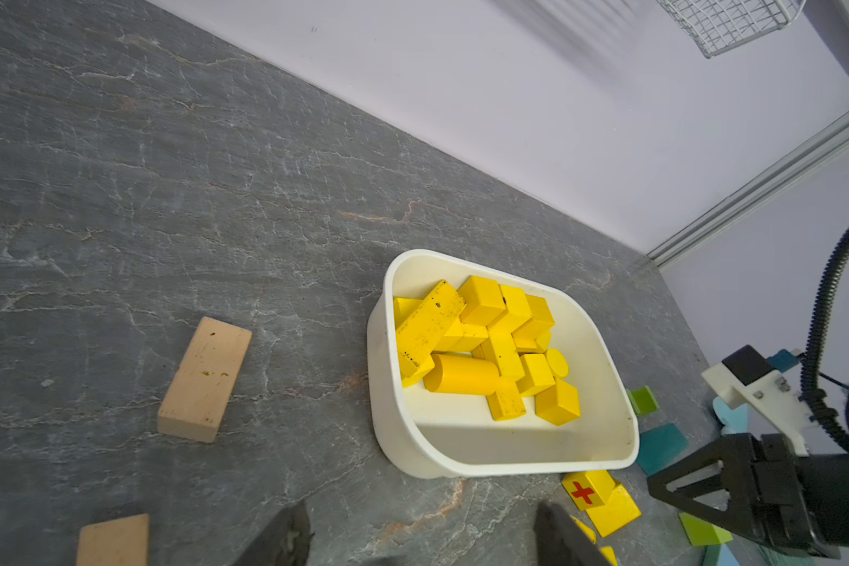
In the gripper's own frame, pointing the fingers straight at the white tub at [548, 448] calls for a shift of 126 millimeters to the right and 167 millimeters down.
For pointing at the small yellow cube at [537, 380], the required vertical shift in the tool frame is down.
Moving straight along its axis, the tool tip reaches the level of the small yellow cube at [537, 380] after 218 millimeters.
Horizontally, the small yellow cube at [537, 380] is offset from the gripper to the right.
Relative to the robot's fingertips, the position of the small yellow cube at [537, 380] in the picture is higher.
